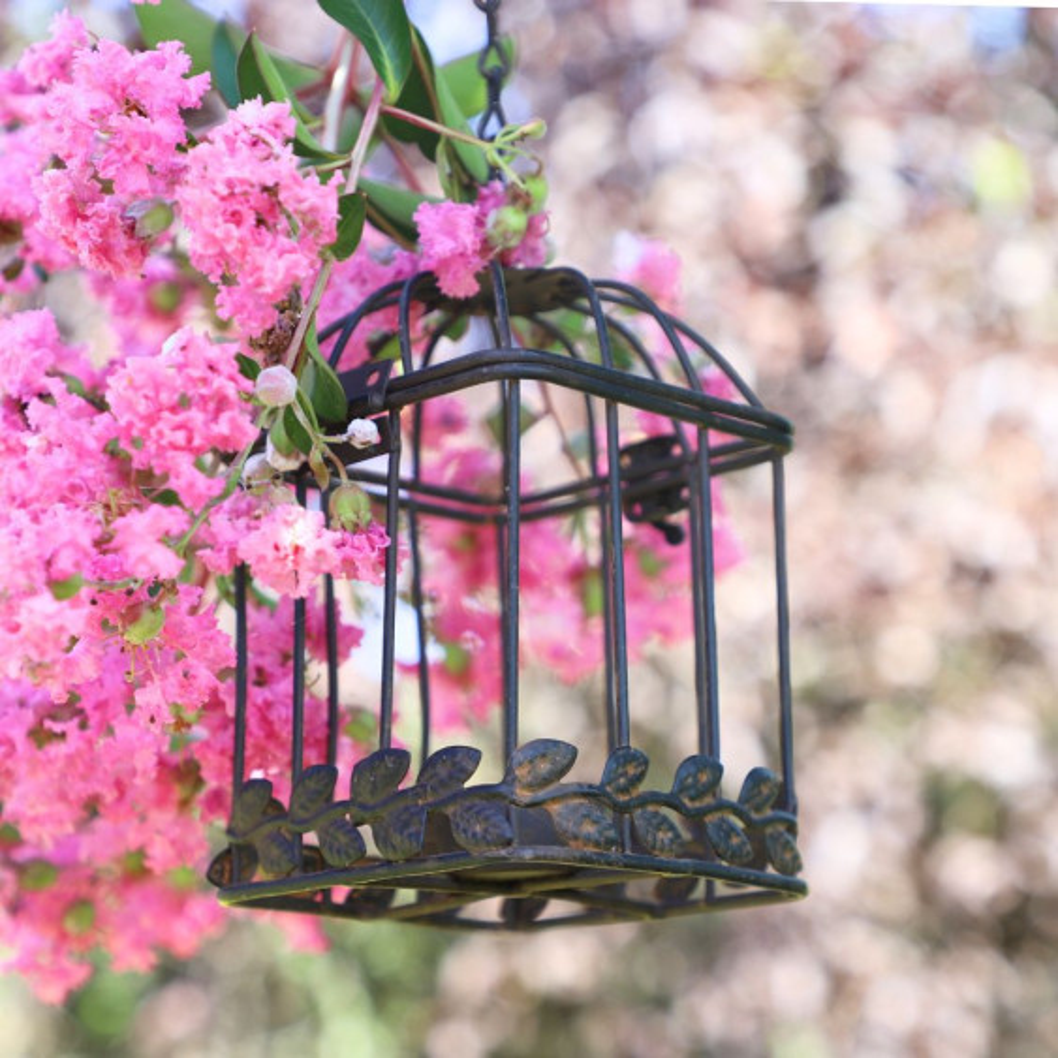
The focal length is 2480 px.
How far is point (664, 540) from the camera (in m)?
0.82
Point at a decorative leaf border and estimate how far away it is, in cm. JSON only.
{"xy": [491, 812], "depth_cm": 58.5}
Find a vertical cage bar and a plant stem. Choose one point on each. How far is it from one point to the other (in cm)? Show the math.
Vertical cage bar: pixel (513, 521), depth ≈ 61.1 cm
Plant stem: pixel (329, 264), depth ≈ 62.6 cm
Offset across the image ≈ 8.0 cm
Depth offset = 62.6 - 61.1 = 1.5 cm
Straight-line distance = √(offset across the image² + depth offset²) = √(8.0² + 1.5²) = 8.1 cm
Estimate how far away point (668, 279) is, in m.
0.82
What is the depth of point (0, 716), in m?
0.67
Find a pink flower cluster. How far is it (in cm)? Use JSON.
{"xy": [111, 147], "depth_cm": 61.6}
